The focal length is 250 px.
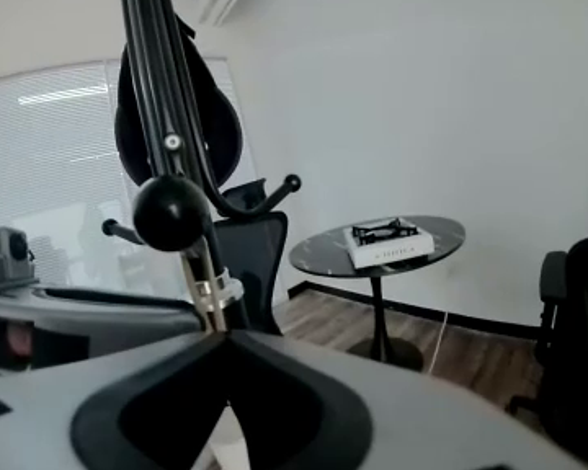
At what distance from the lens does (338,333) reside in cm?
174.9

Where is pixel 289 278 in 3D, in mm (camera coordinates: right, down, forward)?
(-32, 417, 2408)

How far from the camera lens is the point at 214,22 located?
173.0 centimetres

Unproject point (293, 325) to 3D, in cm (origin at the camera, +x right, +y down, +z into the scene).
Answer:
(1.1, 72.5, 196.9)

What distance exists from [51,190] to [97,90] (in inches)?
31.77

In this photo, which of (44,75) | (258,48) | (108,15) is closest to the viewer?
(44,75)

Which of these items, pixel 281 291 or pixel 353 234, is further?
pixel 281 291

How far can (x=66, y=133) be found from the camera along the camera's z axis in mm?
1104

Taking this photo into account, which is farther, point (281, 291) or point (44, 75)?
point (281, 291)

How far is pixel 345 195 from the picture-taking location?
5.914ft

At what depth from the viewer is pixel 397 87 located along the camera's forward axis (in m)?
1.282

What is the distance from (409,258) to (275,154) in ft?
5.541

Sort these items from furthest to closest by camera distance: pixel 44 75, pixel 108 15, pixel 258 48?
pixel 258 48
pixel 108 15
pixel 44 75

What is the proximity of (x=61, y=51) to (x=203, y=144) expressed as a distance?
2152 mm

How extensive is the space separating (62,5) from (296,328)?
324.6 centimetres

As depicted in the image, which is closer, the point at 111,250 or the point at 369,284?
the point at 111,250

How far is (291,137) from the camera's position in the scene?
1.980m

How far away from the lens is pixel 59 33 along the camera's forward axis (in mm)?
922

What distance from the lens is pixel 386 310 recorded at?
6.096 feet

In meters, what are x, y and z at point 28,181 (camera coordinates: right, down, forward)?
(-1.686, -0.314, 0.977)

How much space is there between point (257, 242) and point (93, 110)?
4.936 feet

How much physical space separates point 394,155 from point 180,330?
159.4cm

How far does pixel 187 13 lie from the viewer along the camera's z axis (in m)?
1.556
